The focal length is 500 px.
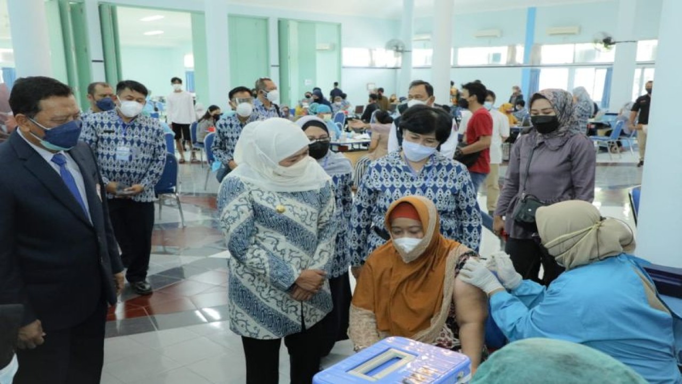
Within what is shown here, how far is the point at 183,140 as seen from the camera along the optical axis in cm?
1163

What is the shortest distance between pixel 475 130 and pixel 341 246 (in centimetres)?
281

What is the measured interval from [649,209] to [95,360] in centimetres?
293

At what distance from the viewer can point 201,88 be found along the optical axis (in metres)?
14.5

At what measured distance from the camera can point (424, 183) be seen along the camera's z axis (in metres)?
2.35

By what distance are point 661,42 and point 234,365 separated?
2.97 m

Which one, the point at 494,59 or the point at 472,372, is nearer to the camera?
the point at 472,372

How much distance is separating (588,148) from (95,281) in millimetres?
2468

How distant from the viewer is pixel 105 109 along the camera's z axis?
4160mm

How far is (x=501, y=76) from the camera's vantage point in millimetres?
17953

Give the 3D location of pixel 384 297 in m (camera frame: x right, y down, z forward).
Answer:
(0.17, 0.40, 1.90)

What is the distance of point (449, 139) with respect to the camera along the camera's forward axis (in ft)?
12.6

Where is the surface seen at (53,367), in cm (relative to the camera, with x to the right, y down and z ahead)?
(-108, 66, 189)

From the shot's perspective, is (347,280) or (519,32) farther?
(519,32)

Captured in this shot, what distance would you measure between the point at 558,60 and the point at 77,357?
17674 mm

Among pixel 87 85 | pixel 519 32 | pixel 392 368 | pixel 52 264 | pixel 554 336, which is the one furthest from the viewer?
pixel 519 32

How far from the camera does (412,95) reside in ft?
14.5

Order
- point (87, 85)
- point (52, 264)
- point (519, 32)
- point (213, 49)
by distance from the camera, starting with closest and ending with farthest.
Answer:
1. point (52, 264)
2. point (213, 49)
3. point (87, 85)
4. point (519, 32)

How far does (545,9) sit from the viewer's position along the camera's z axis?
16.6m

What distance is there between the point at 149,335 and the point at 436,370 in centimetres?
276

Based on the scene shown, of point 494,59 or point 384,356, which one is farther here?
point 494,59

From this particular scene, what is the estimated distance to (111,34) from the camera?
12.3 metres

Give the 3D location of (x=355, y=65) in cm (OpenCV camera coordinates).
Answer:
(56, -479, 1920)
